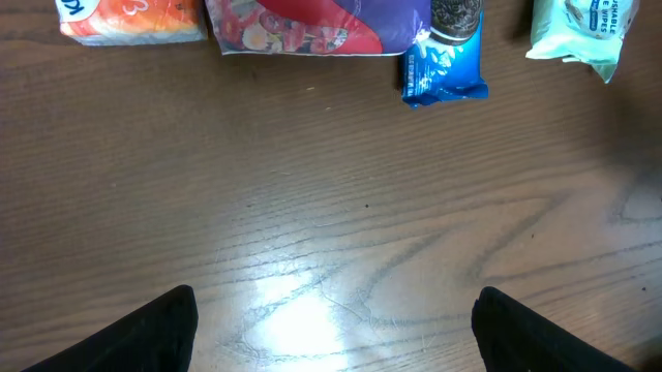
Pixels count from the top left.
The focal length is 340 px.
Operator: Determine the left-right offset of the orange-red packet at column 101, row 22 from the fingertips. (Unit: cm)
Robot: 12.5cm to the left
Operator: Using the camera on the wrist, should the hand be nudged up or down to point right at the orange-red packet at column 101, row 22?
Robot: up
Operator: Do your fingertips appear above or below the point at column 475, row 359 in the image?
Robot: above
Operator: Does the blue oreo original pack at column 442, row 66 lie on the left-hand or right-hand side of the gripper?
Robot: right
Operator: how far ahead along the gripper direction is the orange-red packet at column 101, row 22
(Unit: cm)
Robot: 13.0cm
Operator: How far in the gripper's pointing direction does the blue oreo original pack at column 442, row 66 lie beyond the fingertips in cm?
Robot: 15.9cm
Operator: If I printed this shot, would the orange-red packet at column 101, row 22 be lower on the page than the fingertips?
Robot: no
